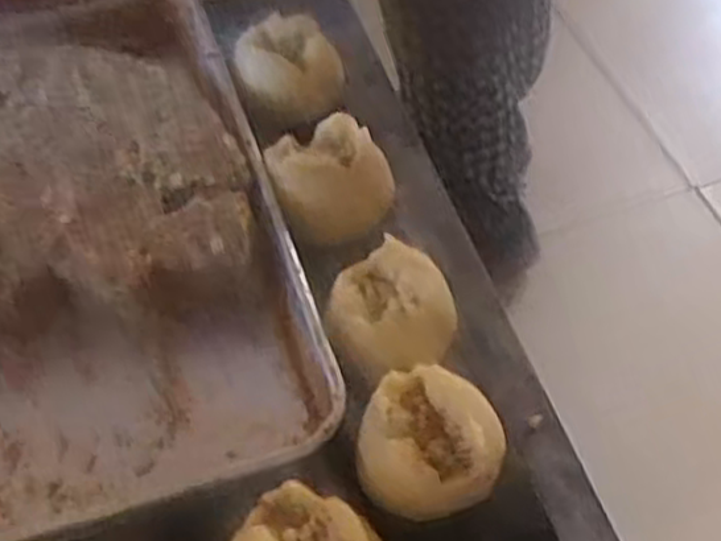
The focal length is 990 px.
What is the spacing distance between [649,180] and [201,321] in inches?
46.33

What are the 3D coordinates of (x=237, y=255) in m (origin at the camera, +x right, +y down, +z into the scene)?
(-0.068, -0.008, 0.562)

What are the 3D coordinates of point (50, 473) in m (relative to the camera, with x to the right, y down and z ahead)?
(-0.165, 0.109, 0.537)

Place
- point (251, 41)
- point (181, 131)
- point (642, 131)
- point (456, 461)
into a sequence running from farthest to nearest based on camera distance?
point (642, 131), point (251, 41), point (181, 131), point (456, 461)

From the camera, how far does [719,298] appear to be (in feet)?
5.613

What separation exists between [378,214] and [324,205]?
36 millimetres

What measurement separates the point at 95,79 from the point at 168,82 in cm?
4.5

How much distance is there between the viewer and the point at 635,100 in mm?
1664

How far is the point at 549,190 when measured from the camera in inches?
58.63

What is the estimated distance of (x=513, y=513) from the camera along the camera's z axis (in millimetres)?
518

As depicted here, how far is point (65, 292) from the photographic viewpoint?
0.562m

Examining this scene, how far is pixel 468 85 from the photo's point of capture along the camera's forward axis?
1290 millimetres

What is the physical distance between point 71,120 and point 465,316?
27.2 cm

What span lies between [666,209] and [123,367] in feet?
4.080

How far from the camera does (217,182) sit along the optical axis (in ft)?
1.942

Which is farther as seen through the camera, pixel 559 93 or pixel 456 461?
pixel 559 93

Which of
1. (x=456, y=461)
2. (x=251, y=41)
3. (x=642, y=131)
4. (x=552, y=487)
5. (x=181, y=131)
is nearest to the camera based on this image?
(x=456, y=461)

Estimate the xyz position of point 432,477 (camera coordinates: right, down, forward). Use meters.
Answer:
(0.035, 0.100, 0.472)

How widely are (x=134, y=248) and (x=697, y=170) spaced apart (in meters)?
1.292

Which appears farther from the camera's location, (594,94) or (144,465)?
(594,94)

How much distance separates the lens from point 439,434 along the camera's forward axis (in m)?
0.481

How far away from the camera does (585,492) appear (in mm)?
518

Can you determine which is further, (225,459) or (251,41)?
(251,41)
